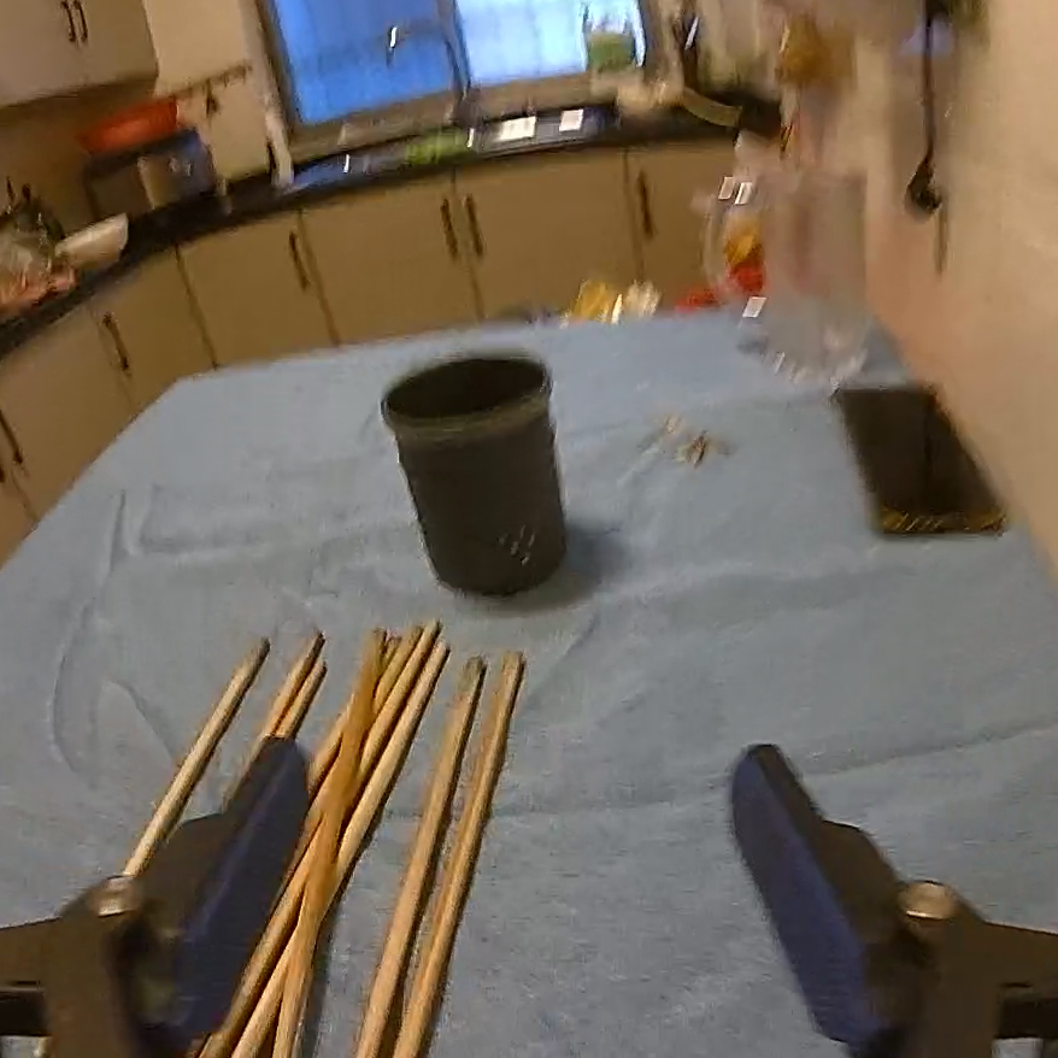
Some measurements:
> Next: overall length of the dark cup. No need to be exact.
12 centimeters
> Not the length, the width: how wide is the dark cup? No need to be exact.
7 centimeters
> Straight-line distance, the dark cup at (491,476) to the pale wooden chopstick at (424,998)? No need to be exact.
22 centimeters
